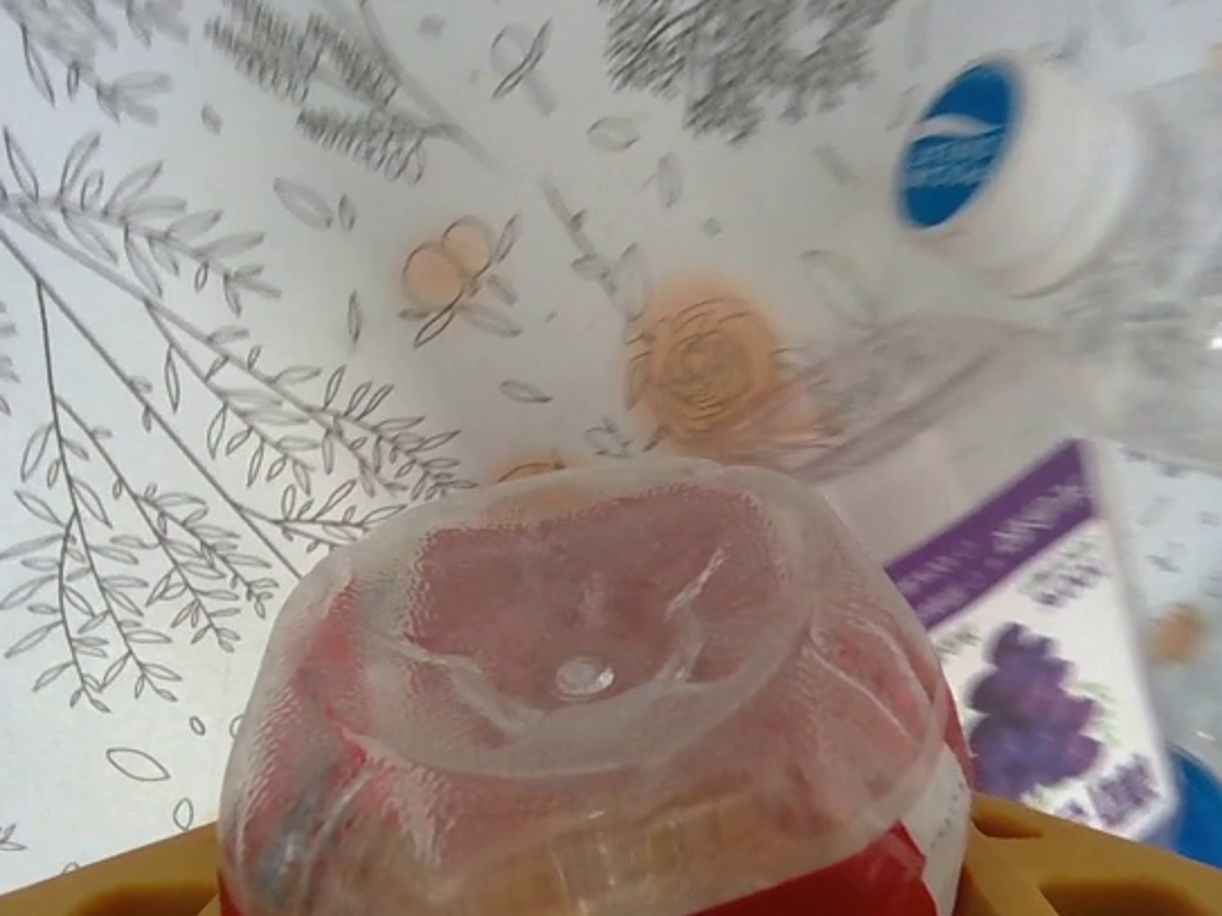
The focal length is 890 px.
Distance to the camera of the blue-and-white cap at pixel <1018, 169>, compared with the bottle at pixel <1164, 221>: closer.
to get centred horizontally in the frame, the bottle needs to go left.
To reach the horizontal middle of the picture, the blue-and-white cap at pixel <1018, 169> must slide left.
